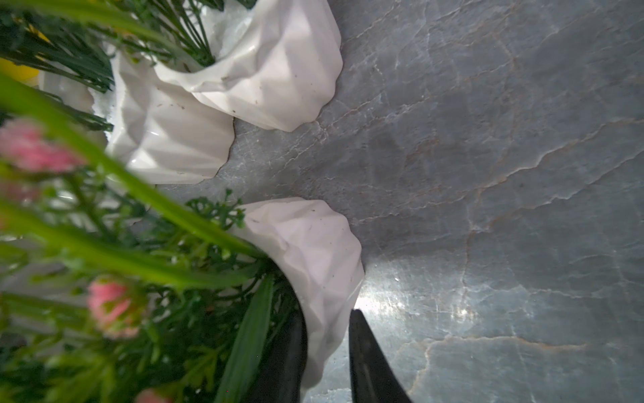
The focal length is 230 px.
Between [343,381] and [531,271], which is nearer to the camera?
[531,271]

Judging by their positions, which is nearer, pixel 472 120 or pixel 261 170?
pixel 472 120

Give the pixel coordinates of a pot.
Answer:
(314,257)

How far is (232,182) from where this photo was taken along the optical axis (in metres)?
0.192

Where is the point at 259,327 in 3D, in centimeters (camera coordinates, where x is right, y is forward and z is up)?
(-2.1, 7.3, -4.0)

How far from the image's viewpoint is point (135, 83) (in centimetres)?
12.0

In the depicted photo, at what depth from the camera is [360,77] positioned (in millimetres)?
154

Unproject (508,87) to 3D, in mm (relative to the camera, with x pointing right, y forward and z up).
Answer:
(105, 128, 57)

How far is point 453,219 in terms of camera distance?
140 mm

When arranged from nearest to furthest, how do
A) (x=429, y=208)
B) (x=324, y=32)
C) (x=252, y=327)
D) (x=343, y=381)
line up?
1. (x=252, y=327)
2. (x=324, y=32)
3. (x=429, y=208)
4. (x=343, y=381)

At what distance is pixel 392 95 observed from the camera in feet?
0.487

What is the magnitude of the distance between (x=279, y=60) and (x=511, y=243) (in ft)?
0.512

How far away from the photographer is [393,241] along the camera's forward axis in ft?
0.497

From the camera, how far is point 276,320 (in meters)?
0.083

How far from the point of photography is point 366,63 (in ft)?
0.502

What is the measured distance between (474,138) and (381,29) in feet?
0.291

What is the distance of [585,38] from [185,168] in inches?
9.74

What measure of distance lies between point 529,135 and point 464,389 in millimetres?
148
